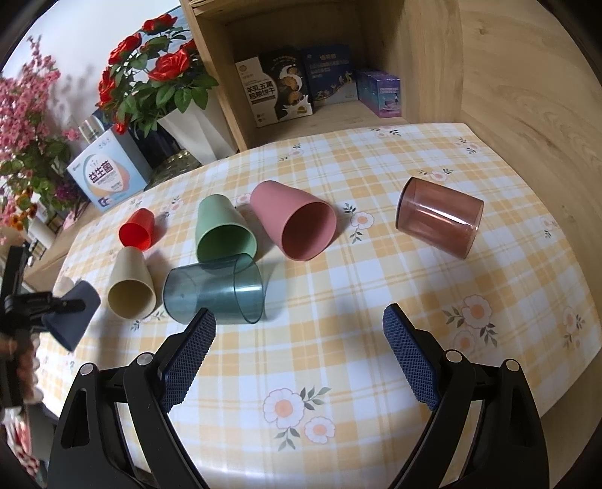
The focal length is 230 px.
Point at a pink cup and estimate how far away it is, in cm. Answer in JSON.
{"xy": [312, 216], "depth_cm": 27.9}
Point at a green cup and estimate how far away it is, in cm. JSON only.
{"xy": [222, 233], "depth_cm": 30.3}
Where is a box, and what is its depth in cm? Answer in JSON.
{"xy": [274, 82], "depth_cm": 51.5}
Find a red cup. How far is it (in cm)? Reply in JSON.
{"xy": [136, 230], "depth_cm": 36.1}
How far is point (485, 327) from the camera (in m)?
0.166
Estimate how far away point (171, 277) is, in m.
0.215
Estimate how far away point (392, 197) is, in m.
0.298
